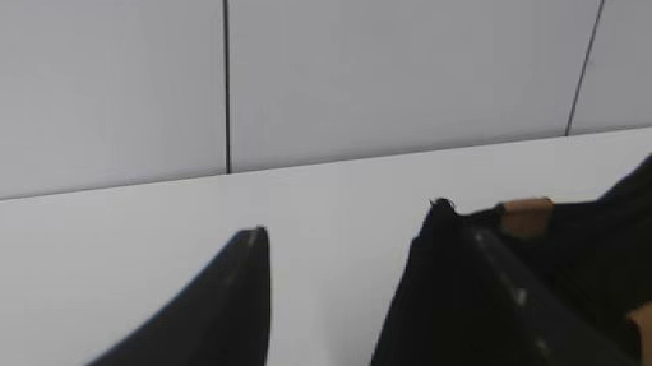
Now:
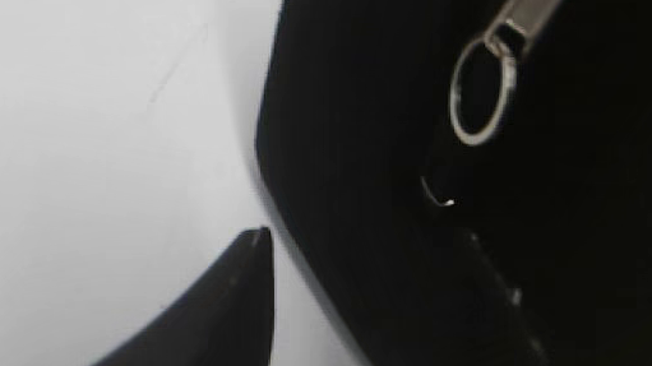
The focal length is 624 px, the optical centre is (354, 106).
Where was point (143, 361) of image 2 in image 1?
on the gripper
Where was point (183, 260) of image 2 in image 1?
out of view
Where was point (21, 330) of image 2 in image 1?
out of view
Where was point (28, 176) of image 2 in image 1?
out of view
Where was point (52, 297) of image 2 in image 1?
out of view
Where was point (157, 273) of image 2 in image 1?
out of view
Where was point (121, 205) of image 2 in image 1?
out of view
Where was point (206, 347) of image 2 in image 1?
on the gripper
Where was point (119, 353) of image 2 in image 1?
on the gripper
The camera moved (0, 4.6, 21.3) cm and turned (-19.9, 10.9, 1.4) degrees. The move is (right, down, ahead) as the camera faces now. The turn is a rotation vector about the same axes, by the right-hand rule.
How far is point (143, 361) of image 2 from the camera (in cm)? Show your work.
In image 1: it moves with the camera, so can't triangulate
Depth by eye ≈ 7.4 cm
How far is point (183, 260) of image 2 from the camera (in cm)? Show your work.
In image 1: out of view, so can't triangulate
Depth by eye ≈ 20.7 cm
